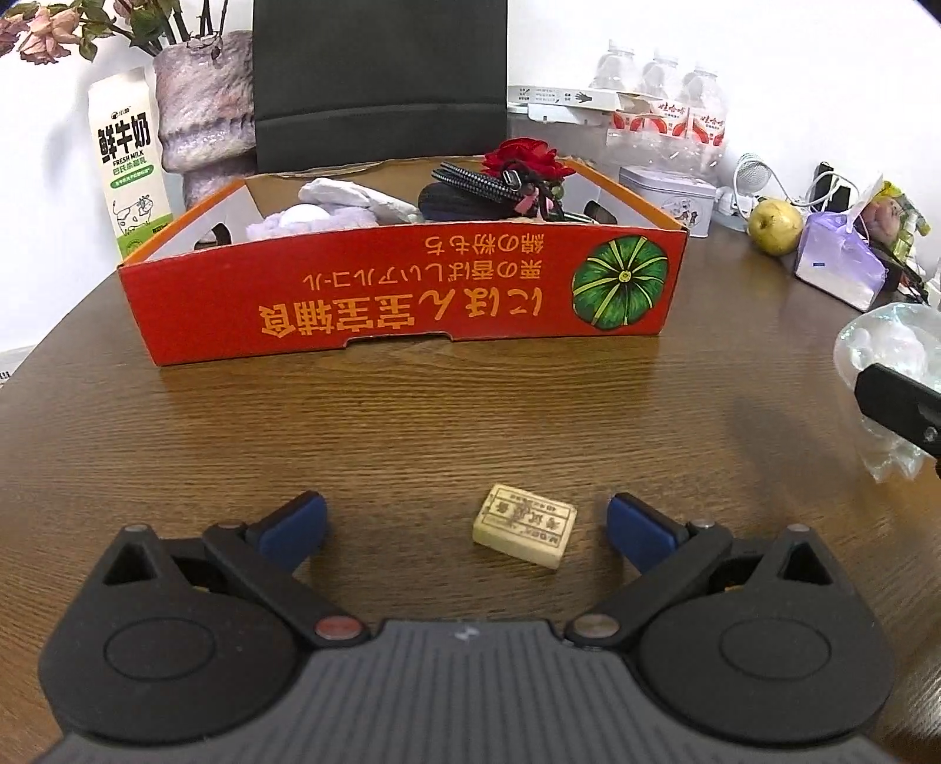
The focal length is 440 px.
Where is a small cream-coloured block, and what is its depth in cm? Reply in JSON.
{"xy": [524, 525], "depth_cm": 14.0}
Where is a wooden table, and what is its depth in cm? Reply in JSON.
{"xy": [411, 422], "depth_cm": 19.6}
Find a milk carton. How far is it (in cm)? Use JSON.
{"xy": [128, 162], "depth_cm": 30.3}
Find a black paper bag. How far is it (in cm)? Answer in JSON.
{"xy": [380, 77], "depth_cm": 33.4}
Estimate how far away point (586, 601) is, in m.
0.130
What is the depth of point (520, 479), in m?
0.172
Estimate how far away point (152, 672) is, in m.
0.039
